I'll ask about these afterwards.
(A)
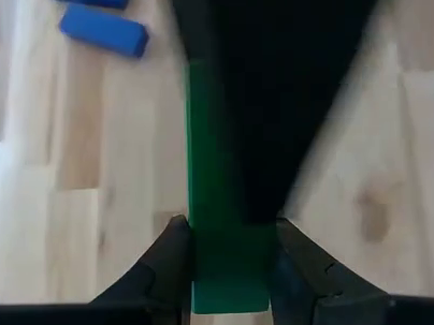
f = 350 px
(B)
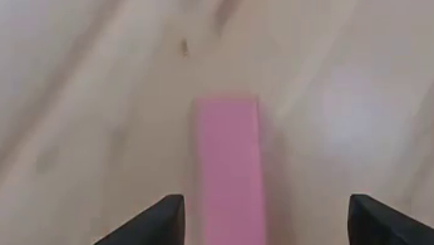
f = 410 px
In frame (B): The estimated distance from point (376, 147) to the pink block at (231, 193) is 67mm.
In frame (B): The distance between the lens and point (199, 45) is 180mm.
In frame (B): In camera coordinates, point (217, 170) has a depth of 161mm.
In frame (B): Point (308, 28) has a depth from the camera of 182mm.
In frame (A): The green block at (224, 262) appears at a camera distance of 94mm.
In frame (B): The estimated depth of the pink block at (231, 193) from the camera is 158mm.
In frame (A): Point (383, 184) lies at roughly 240mm from the camera.
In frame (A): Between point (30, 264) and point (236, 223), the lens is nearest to point (236, 223).
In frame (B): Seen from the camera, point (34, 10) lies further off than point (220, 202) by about 26mm.
